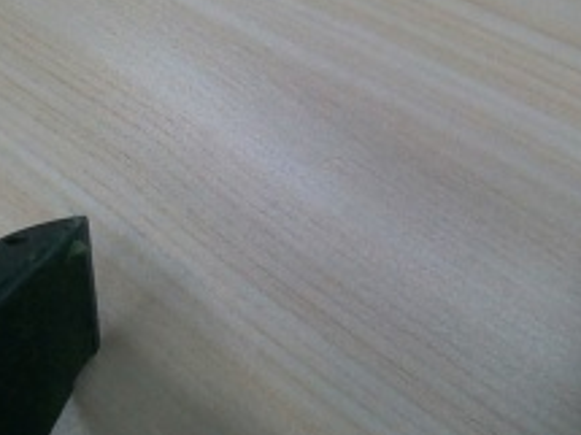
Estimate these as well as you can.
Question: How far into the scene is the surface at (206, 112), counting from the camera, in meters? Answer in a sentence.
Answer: The camera is separated from the surface at (206, 112) by 0.120 m.

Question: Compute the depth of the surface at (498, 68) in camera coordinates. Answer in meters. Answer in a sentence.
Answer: In this image, the depth of the surface at (498, 68) is roughly 0.121 m.

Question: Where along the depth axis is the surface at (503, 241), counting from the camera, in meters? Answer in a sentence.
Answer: The surface at (503, 241) is at a depth of 0.105 m.

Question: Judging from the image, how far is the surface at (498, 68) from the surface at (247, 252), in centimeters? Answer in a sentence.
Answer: Measured point to point, the surface at (498, 68) and the surface at (247, 252) are 6.6 cm apart.

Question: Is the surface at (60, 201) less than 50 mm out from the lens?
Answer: no

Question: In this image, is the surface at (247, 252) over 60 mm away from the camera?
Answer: yes

